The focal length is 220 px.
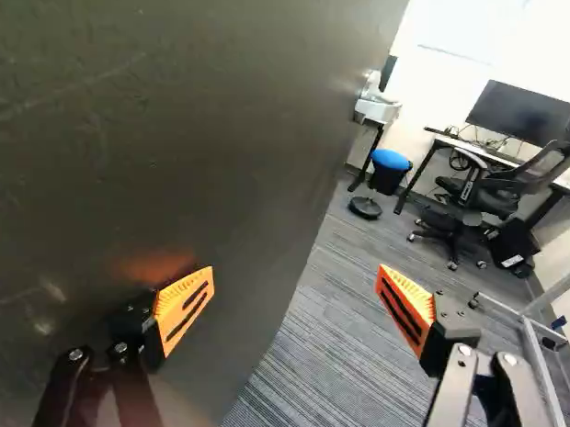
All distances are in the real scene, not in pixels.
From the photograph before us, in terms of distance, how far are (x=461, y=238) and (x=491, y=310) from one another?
0.94 meters

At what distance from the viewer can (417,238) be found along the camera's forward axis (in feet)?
6.46

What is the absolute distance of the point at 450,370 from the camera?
89 millimetres

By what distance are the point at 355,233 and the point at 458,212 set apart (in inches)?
33.77

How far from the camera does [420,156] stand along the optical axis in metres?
2.44

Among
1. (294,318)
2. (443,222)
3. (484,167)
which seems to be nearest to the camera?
(294,318)

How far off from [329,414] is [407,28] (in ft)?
9.80

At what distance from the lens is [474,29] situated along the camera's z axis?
1.82 metres

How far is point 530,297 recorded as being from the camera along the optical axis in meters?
1.60

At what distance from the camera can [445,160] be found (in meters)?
2.31

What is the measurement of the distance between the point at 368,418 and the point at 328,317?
420 mm

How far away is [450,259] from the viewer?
1756 millimetres

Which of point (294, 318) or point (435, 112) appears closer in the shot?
point (294, 318)

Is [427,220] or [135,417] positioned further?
[427,220]

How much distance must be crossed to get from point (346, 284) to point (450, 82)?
2181 millimetres

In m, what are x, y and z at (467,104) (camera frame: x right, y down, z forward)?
(1.730, -1.038, 2.047)

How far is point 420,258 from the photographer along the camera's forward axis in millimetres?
1719

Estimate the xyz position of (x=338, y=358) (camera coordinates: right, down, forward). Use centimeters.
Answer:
(24.4, 66.2, 95.6)

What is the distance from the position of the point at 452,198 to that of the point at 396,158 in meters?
0.54

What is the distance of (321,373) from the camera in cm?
89.3

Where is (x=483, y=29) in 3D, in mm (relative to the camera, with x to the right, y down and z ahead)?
(1666, -1550, 1793)

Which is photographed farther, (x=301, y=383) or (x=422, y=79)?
(x=422, y=79)

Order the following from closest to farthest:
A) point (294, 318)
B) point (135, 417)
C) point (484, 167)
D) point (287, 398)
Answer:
point (135, 417) → point (287, 398) → point (294, 318) → point (484, 167)
